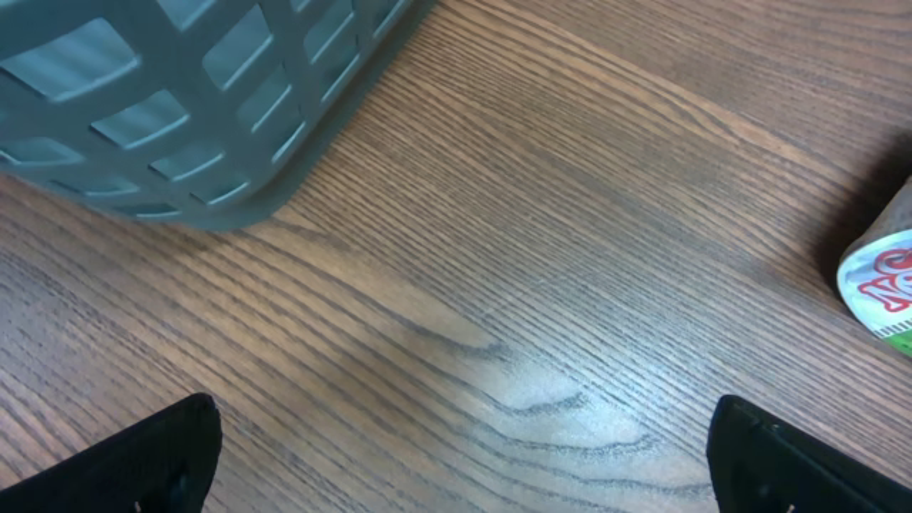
fingertips to the basket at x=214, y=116 along approach axis = 6.1 cm
gripper lateral delta to the basket = 6.7 cm left
gripper line to the basket, vertical (wrist cam) = 5.1 cm up
